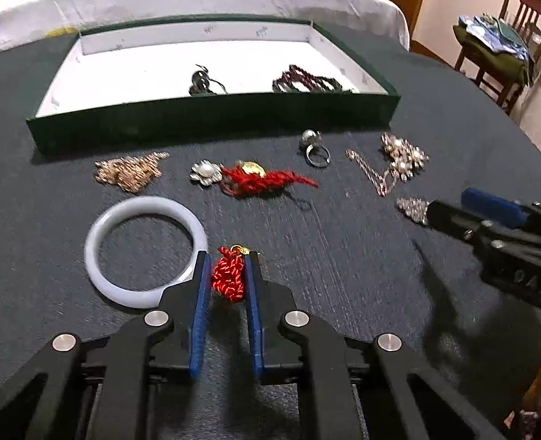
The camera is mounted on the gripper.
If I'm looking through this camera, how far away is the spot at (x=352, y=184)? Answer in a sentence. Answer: Along the camera's viewing axis, the spot at (x=352, y=184) is 217 millimetres out.
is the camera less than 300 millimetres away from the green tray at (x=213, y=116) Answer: yes
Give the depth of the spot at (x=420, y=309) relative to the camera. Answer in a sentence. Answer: The distance from the camera to the spot at (x=420, y=309) is 164 millimetres.
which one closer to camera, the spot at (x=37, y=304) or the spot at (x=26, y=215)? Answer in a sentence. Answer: Comparing the spot at (x=37, y=304) and the spot at (x=26, y=215), the smaller distance from the camera belongs to the spot at (x=37, y=304).
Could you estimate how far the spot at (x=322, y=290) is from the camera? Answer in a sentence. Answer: The camera sees the spot at (x=322, y=290) at a depth of 163 millimetres.
